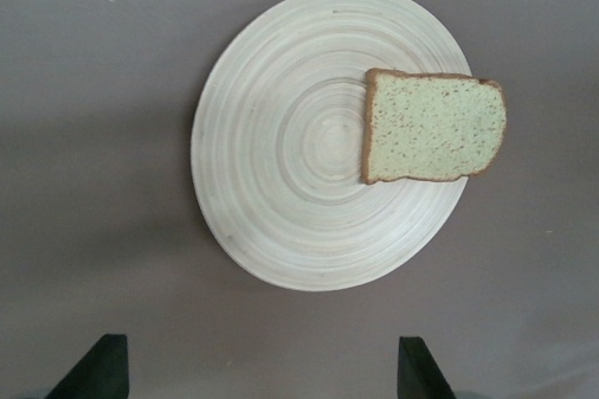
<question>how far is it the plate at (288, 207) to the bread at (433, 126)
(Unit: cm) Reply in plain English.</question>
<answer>The distance of the plate at (288, 207) from the bread at (433, 126) is about 16.7 cm.</answer>
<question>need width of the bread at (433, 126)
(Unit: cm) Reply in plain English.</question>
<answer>From the image, the width of the bread at (433, 126) is estimated at 14.3 cm.</answer>
